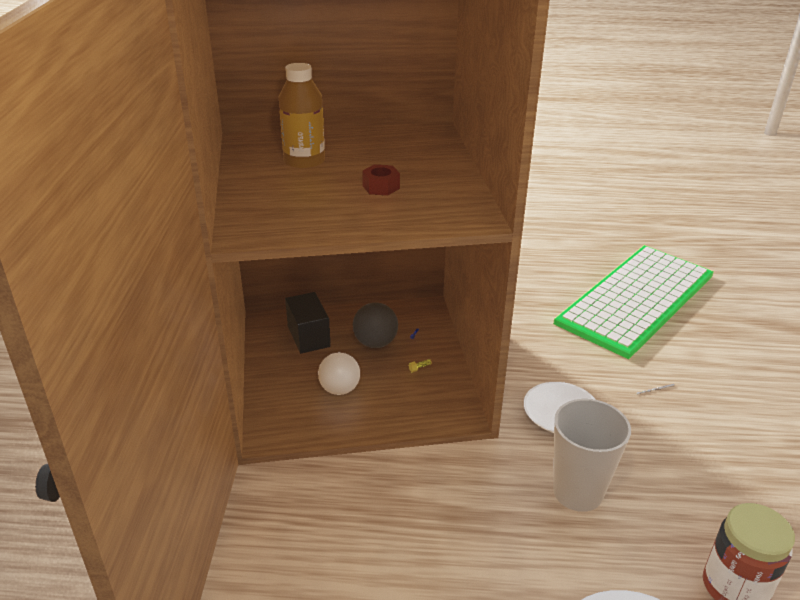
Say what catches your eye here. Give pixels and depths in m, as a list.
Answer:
- box (308, 322): 1.091 m
- jar (749, 554): 0.745 m

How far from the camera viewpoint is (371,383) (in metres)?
1.065

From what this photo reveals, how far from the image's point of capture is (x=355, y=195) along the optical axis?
0.888m

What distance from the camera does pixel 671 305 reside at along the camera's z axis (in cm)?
122.1

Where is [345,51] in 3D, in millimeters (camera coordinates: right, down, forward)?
(-71, -323, 996)

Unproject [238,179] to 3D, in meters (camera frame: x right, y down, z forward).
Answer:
(-0.193, -0.144, 0.918)

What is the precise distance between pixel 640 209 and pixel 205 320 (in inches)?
39.95

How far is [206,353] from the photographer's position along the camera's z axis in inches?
31.14

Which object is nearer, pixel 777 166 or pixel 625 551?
pixel 625 551

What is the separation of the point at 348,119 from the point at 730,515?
2.211ft

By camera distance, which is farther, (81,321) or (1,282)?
(81,321)

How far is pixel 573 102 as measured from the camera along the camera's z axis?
199.4 centimetres

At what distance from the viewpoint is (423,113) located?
1060mm

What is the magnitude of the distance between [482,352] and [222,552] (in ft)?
1.314

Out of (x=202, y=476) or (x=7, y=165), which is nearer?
(x=7, y=165)

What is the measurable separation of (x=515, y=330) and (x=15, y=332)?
0.857 meters

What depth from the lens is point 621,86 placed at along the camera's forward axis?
2.098 metres

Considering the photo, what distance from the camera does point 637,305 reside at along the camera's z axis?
3.987 feet
